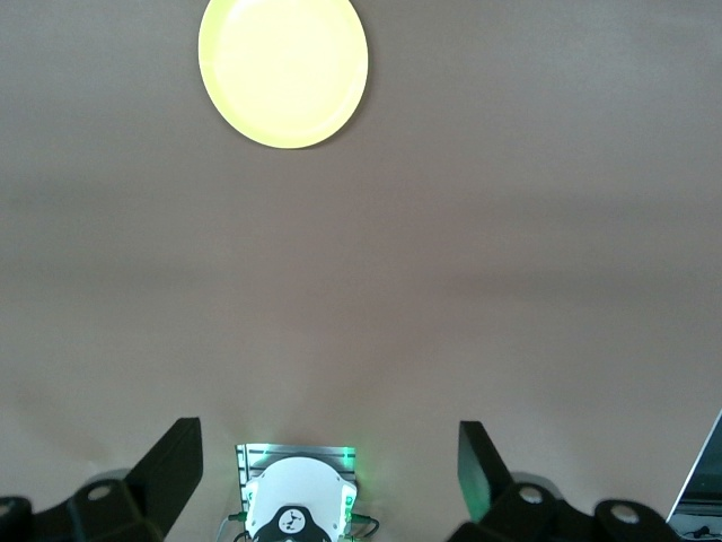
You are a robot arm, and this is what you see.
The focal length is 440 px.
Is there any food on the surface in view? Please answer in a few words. No, none is visible.
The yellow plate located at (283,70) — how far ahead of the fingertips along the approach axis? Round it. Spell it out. Thirty-six centimetres.
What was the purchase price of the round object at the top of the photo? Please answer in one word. Unknown
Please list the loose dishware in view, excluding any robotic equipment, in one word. Plate
